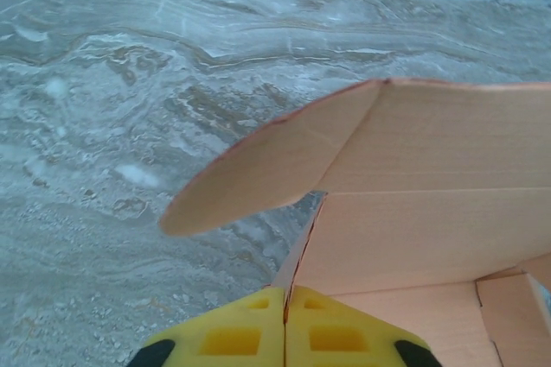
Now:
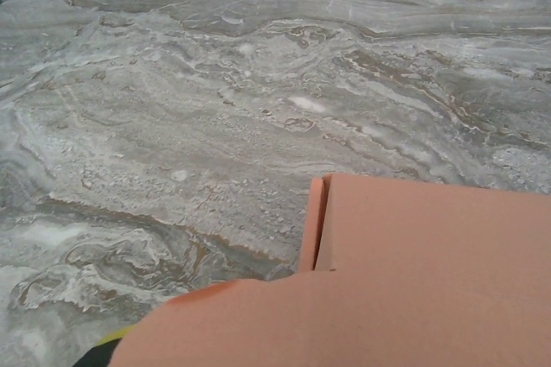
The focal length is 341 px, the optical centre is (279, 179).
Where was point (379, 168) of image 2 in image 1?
[216, 257]
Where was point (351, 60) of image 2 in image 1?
[186, 103]
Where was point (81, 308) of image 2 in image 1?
out of view
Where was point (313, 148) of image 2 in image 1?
[147, 241]
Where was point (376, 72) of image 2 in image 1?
[213, 120]
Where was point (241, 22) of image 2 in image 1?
[46, 37]
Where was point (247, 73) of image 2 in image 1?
[61, 131]
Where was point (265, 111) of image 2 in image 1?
[89, 193]
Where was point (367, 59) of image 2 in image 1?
[202, 99]
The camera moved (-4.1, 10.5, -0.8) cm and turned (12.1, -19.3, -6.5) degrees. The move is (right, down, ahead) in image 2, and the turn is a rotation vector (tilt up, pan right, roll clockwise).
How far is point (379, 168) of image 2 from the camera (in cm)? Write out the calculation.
Match in image 1: (216, 257)
Lens distortion: small
Corrected for the turn = (216, 257) rotated by (-12.1, 19.3, 6.5) degrees = (318, 336)
Shift in y = 336 - 168 = 168 px
Pixels from centre = 336 - 179 = 157 px
Depth = (focal length * move down - pixels from centre * move ahead) / shift = (341 * 10.5 - 157 * (-0.8)) / 168 = (3580.5 - (-125.6)) / 168 = 3706.1 / 168 = 22.1 cm
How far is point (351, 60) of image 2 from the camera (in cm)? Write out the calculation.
Match in image 1: (186, 103)
Lens distortion: small
Corrected for the turn = (186, 103) rotated by (-12.1, 19.3, 6.5) degrees = (309, 175)
Shift in y = 175 - 60 = 115 px
Pixels from centre = 175 - 179 = -4 px
Depth = (focal length * move down - pixels from centre * move ahead) / shift = (341 * 10.5 - (-4) * (-0.8)) / 115 = (3580.5 - 3.2) / 115 = 3577.3 / 115 = 31.1 cm
